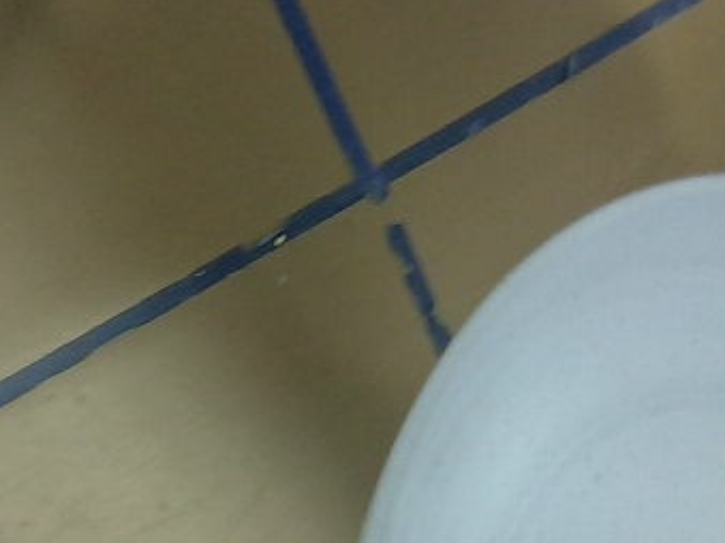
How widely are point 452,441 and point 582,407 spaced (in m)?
0.031

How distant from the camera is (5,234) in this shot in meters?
0.398

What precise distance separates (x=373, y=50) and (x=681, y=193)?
0.830 feet

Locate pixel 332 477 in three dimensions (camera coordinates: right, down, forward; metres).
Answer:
(-0.014, 0.098, 0.467)

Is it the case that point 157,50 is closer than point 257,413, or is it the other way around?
point 157,50

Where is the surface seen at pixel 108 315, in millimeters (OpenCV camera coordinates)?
(-109, 19, 418)

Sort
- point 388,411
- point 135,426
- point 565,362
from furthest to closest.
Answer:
point 388,411 > point 135,426 > point 565,362

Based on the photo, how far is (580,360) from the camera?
0.202m

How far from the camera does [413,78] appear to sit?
44.2cm

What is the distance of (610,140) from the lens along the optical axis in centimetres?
47.6

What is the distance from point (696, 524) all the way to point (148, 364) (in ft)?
0.885

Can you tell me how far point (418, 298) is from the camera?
0.463 meters

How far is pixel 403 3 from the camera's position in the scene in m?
0.434

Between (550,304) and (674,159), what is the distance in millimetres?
316

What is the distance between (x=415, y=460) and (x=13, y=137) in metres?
0.272

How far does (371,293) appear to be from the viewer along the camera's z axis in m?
0.455

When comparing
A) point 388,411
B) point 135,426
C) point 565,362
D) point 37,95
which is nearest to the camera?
point 565,362

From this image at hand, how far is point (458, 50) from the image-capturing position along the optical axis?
44.6cm

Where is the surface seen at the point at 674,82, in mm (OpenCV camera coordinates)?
(142, -86, 479)

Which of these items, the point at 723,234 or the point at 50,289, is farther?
the point at 50,289

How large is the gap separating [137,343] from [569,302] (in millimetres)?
266

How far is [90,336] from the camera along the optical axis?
41.7 centimetres

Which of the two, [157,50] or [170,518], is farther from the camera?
[170,518]
